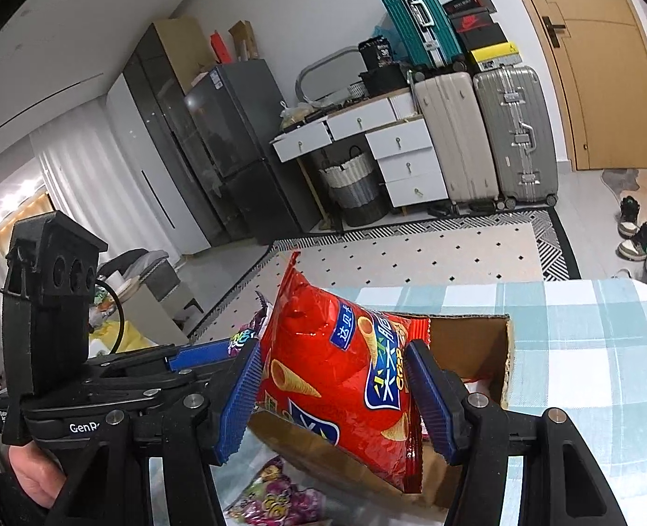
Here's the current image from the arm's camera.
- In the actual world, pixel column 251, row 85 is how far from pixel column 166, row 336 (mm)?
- 1680 millimeters
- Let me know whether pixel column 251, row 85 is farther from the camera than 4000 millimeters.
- no
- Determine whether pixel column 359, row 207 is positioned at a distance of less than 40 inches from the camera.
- no
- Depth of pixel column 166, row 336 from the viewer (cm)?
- 115.7 centimeters
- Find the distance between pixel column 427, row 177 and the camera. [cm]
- 144.9 centimeters
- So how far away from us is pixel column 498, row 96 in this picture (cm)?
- 97.7 centimeters
